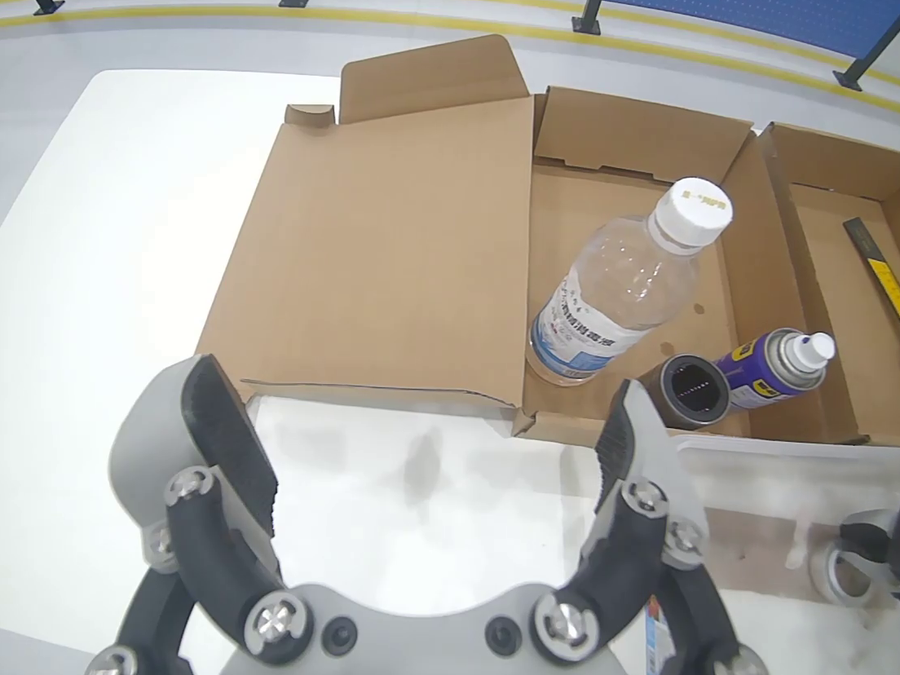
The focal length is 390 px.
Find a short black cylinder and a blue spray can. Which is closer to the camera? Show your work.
Short black cylinder: pixel (692, 389), depth ≈ 27.1 cm
Blue spray can: pixel (767, 370), depth ≈ 24.1 cm
Comparison: 24.1 < 27.1
Closer to the camera: blue spray can
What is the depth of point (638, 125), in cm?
36.7
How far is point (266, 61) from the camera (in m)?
1.68
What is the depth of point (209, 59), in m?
1.69
